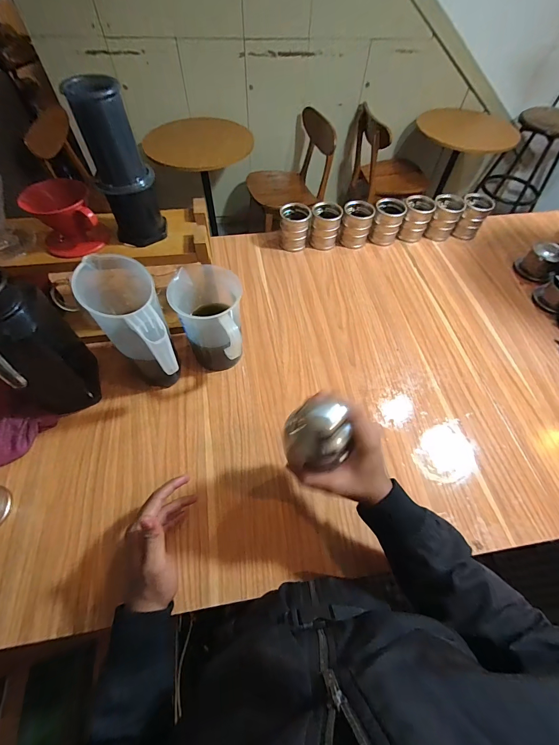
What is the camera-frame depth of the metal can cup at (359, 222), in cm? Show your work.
Opposite edges: (360, 200), (353, 249)
Physical size parallel to the image plane: about 12.7 cm
Size in pixels = sqrt((360 - 353)^2 + (249 - 200)^2) = 49 px
Focal length: about 310 px
Depth = focal length * physical size / size in pixels = 310 * 12.7 / 49 = 80.3 cm
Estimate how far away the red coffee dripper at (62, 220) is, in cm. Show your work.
Opposite edges: (46, 180), (80, 258)
Physical size parallel to the image plane: about 13.0 cm
Size in pixels = sqrt((80 - 46)^2 + (258 - 180)^2) = 85 px
Depth = focal length * physical size / size in pixels = 310 * 13.0 / 85 = 47.4 cm
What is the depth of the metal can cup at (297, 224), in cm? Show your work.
Opposite edges: (295, 202), (294, 252)
Physical size parallel to the image plane: about 12.5 cm
Size in pixels = sqrt((295 - 294)^2 + (252 - 202)^2) = 50 px
Depth = focal length * physical size / size in pixels = 310 * 12.5 / 50 = 77.5 cm
